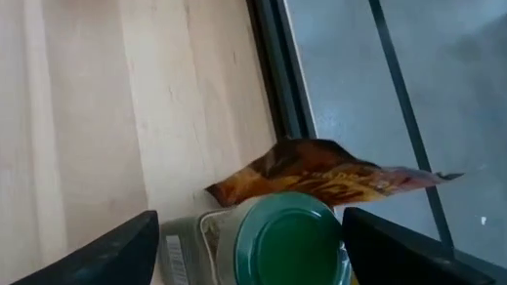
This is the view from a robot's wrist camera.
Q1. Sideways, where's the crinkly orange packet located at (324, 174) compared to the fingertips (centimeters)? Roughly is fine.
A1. Right by 3 cm

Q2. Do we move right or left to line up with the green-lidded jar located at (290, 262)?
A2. Right

